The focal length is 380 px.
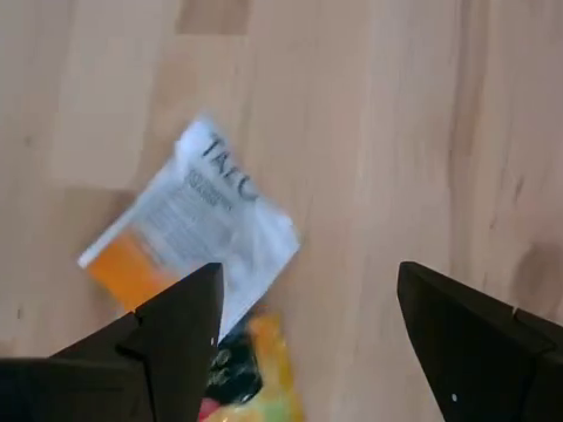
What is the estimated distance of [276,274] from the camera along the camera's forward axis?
14.2cm

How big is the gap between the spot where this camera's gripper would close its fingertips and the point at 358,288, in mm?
40

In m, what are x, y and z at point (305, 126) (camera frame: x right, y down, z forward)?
(0.010, -0.034, 0.152)

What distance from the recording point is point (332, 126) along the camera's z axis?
0.492 feet

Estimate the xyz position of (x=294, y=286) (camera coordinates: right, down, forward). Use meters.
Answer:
(0.005, 0.029, 0.146)

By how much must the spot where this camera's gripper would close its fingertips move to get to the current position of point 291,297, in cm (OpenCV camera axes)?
(-0.7, 1.4, 3.7)

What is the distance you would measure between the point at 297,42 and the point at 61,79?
0.107 metres

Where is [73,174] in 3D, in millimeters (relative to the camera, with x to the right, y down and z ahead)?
(-91, -16, 165)

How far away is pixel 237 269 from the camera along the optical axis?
0.469 ft

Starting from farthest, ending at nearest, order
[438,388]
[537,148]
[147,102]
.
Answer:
[147,102]
[537,148]
[438,388]

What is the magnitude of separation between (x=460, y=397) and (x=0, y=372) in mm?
79

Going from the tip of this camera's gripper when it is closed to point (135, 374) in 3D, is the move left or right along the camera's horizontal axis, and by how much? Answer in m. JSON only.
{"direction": "left", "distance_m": 0.032}

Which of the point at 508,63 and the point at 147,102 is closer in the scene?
the point at 508,63

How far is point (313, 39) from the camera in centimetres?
15.5

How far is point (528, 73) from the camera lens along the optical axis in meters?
0.141

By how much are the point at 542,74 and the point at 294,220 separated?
107mm

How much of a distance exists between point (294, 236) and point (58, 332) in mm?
110

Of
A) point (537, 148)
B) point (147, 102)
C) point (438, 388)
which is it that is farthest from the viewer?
point (147, 102)

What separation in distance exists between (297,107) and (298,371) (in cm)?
10.2

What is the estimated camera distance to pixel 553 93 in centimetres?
13.9

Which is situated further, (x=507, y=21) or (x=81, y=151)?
(x=81, y=151)

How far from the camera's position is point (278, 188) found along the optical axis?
15.1 centimetres

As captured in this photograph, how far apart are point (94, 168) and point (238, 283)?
8.2cm

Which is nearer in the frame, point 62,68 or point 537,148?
point 537,148

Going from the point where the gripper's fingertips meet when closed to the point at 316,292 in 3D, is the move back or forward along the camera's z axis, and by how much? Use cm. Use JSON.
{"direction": "forward", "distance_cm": 3.6}

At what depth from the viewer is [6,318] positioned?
166 mm

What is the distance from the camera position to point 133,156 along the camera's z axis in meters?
0.162
